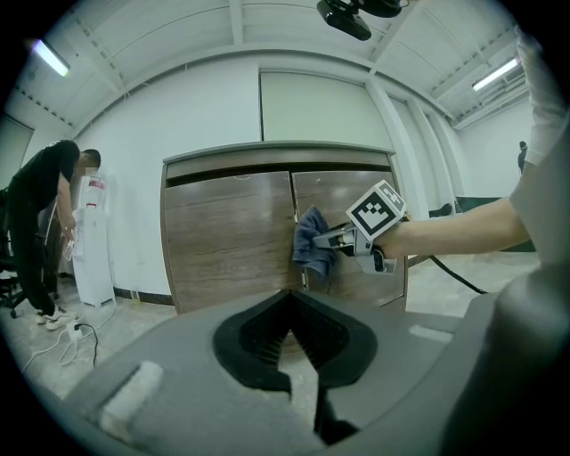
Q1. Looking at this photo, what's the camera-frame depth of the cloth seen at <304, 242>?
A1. around 0.306 meters

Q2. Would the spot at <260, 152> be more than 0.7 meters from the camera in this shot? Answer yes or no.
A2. no

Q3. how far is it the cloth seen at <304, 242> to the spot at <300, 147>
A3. around 0.268 meters

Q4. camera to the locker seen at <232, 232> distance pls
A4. around 0.322 meters

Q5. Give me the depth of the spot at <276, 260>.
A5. around 0.332 meters

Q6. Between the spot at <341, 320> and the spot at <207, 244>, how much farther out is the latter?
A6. around 0.251 meters

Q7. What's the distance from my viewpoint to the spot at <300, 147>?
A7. around 0.352 meters

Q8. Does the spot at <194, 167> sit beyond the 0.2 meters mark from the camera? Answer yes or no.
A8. yes

